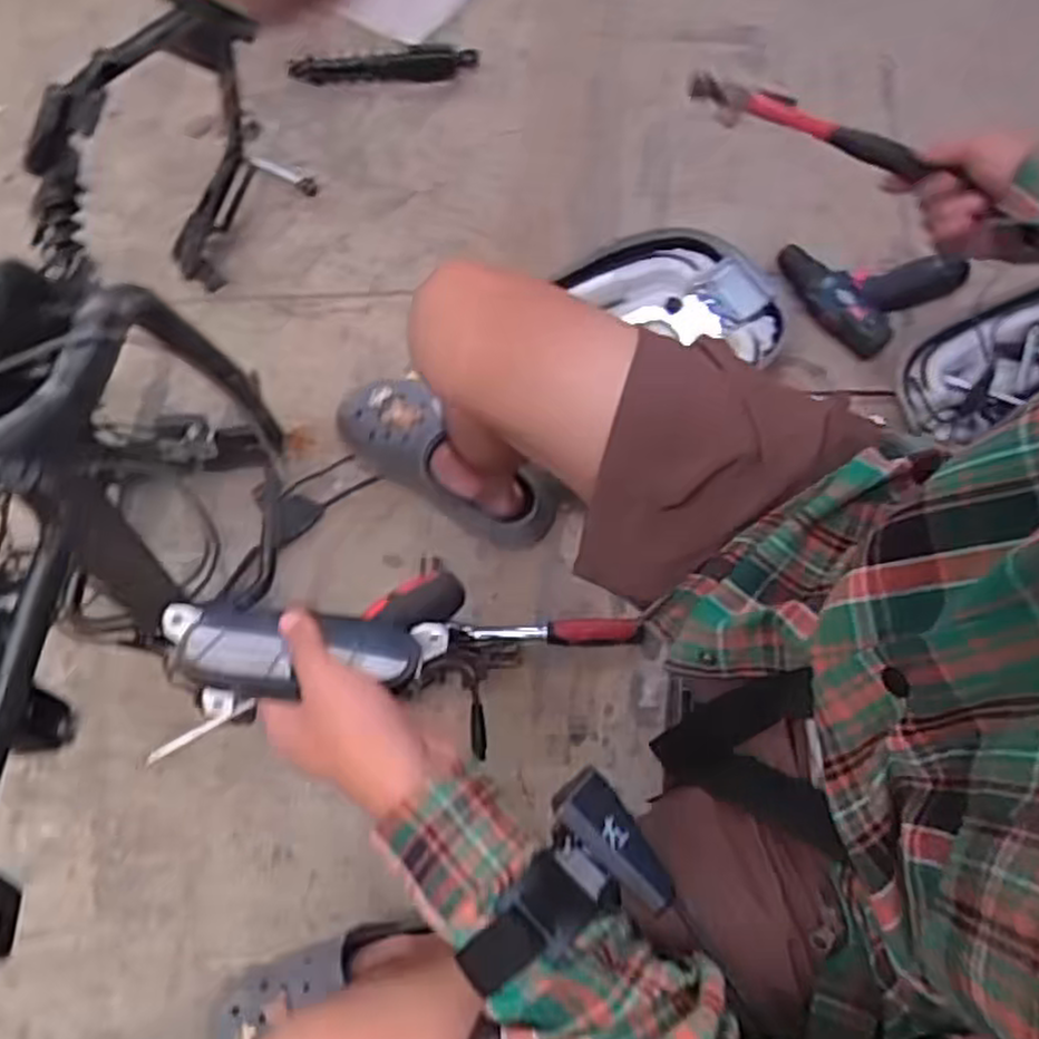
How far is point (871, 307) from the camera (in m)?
1.020
